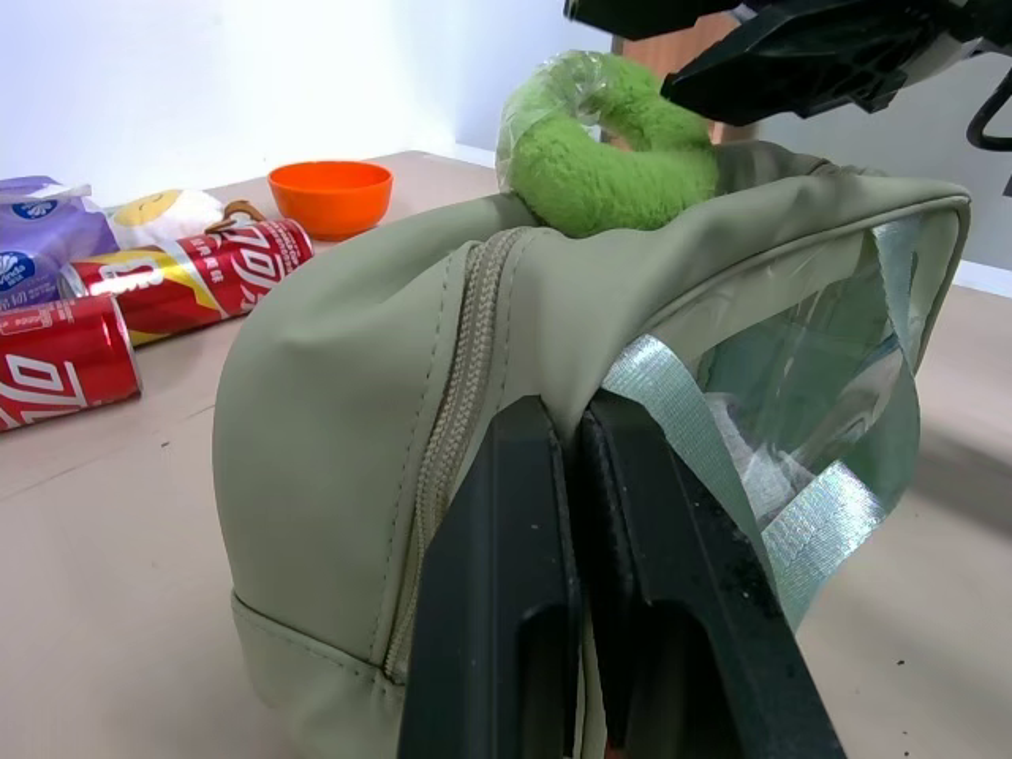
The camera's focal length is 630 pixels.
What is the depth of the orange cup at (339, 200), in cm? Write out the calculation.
Real size ≈ 9.7 cm
Edges: (275, 200), (389, 200)
Size in pixels = 389 - 275 = 114 px
Distance from the camera = focal length × real size / size in pixels = 630 × 9.7 / 114 = 53.6 cm
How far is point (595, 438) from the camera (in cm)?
8.1
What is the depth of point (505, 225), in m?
0.149
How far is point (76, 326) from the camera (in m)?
0.297
